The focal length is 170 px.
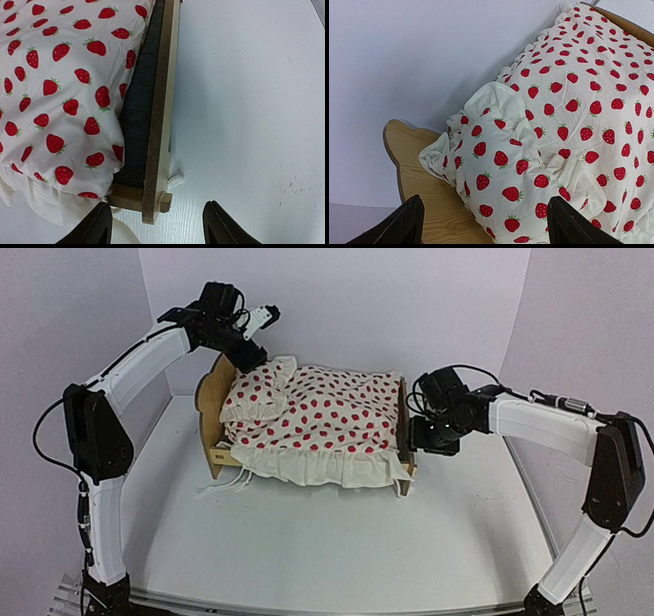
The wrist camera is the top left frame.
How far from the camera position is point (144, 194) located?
12.8 cm

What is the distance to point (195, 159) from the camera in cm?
23.3

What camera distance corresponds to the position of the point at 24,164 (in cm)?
12.7

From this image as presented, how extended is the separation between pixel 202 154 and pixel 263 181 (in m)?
0.102

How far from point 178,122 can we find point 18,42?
220 millimetres

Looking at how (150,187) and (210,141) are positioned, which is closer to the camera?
(150,187)

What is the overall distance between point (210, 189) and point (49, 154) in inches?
7.95

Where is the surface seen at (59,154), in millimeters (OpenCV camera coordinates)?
(-83, 27, 128)

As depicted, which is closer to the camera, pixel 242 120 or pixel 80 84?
pixel 80 84

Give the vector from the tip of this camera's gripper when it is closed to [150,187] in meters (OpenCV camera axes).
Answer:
(-0.006, -0.002, 0.034)

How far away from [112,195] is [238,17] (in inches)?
13.03

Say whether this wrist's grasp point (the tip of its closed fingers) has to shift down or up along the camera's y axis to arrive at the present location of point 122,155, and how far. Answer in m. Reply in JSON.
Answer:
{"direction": "up", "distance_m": 0.023}

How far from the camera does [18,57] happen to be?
0.395 ft

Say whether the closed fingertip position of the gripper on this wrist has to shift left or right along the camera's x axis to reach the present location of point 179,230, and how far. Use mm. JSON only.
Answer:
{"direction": "right", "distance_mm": 31}

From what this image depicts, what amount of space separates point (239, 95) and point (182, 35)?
0.133 meters

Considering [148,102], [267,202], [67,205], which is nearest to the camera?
[67,205]

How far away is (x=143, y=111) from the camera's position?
16.1cm

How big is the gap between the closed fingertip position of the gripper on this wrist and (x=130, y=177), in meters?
0.061

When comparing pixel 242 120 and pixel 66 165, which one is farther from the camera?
pixel 242 120

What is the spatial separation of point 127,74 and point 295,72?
0.899 ft

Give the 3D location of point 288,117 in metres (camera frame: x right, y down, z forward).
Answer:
(0.201, -0.007, 0.219)

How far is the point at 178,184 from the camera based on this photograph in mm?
230

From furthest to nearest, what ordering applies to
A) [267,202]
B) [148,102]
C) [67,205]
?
1. [267,202]
2. [148,102]
3. [67,205]

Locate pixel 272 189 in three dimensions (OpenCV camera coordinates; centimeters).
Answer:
(16.8, 9.9, 20.9)

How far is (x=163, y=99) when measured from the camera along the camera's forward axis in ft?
0.447

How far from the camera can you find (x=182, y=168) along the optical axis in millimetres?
233

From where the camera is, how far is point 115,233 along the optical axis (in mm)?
232
